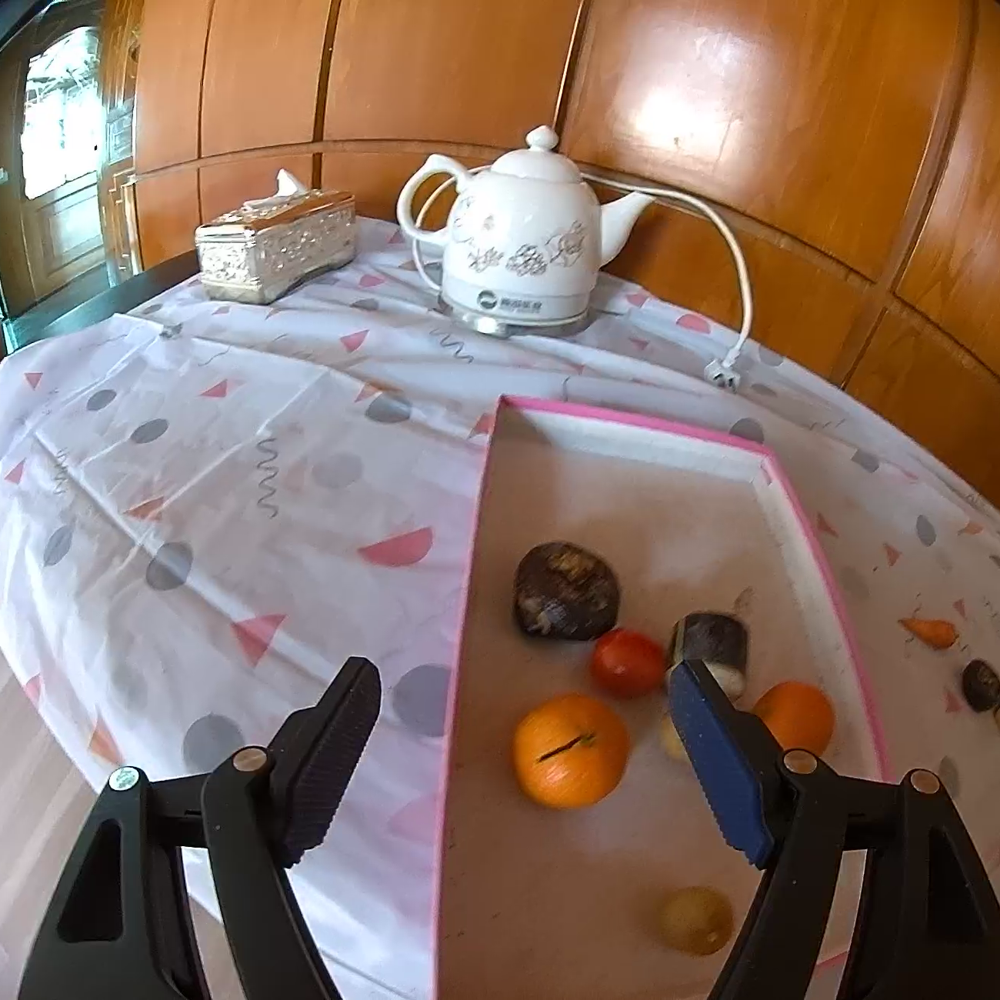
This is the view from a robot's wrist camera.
(1) 10cm wide hole, the dark fruit at (566, 591) pass or not
(Y/N)
Solution: Y
(2) quick check: the worktop or the dark fruit at (566, 591) closer to cam?
Solution: The dark fruit
(3) How far would I have to move to get from the tomato at (628, 661) to the worktop at (180, 477) in a straight line?
Solution: About 27.1cm
(4) Calculate the distance from the pale yellow fruit at (697, 919) to the dark fruit at (566, 591).
Solution: About 13.9cm
